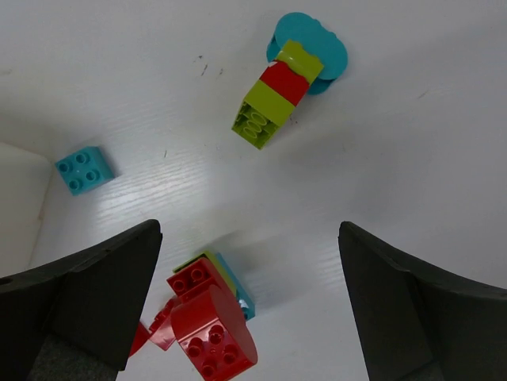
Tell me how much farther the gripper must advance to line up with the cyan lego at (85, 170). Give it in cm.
About 9.4 centimetres
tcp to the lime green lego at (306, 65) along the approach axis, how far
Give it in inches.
About 5.0 inches
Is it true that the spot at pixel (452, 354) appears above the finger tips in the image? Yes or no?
No
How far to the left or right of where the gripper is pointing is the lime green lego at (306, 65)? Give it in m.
Right 0.038 metres
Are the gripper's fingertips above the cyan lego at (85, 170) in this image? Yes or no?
No
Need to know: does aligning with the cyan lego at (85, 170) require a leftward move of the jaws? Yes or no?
Yes
